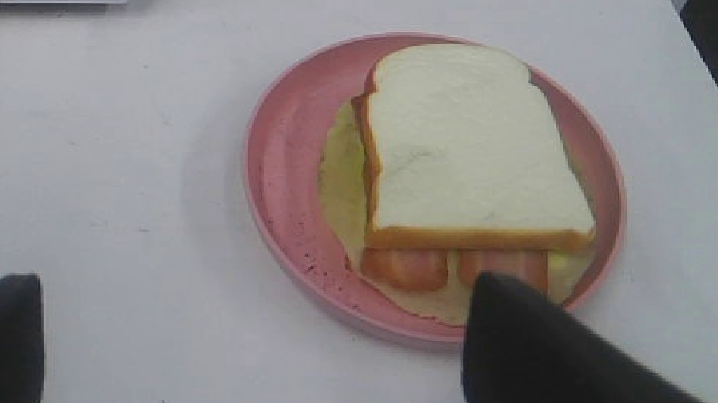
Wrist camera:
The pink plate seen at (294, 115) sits 34.5 cm from the gripper's fingertips.
